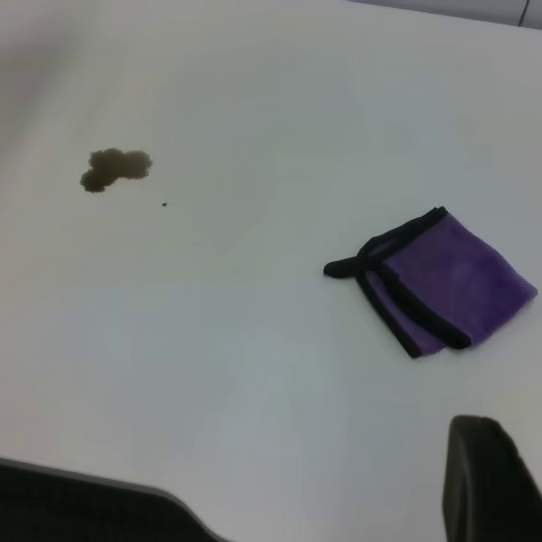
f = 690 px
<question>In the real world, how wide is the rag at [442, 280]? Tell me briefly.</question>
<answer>About 11.9 centimeters across.</answer>
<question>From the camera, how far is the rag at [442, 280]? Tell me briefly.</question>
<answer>The depth is 54.9 centimeters.</answer>
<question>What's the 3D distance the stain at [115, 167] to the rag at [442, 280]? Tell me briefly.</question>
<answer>Roughly 30.3 centimeters.</answer>
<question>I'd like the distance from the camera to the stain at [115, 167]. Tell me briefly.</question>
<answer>62.1 centimeters.</answer>
